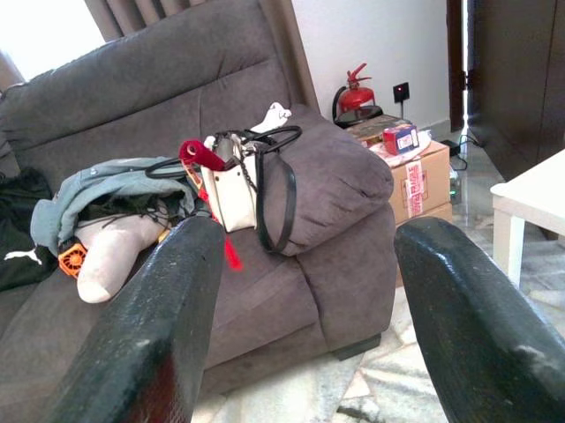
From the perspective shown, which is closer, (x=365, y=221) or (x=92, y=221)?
(x=365, y=221)

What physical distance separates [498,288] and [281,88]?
1141 millimetres

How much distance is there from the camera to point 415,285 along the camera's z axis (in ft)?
0.293

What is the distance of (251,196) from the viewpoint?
0.842 metres

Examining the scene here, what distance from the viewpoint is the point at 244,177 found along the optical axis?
32.56 inches

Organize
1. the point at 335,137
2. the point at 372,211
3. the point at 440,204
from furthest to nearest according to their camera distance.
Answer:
the point at 440,204
the point at 335,137
the point at 372,211

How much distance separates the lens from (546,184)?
845mm

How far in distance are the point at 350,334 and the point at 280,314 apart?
0.759ft

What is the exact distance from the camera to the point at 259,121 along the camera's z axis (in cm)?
109.3

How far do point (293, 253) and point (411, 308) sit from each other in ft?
2.122

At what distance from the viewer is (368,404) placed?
0.878 meters

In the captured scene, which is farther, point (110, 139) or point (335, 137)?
point (110, 139)

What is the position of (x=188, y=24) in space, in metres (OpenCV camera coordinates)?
(-0.284, -0.561, 1.050)

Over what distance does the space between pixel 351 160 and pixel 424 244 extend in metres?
0.669

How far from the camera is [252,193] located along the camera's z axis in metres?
0.838

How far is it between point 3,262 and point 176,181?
1.823 ft

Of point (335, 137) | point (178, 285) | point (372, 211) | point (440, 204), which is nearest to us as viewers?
point (178, 285)

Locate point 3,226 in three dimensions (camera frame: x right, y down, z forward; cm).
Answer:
(-80.4, 3.5, 101.8)

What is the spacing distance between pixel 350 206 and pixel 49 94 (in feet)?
3.122

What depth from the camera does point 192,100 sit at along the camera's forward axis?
1.096 m

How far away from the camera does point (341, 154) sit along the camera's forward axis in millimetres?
758

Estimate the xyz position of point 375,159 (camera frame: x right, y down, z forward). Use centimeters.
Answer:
(19.1, -11.4, 75.0)
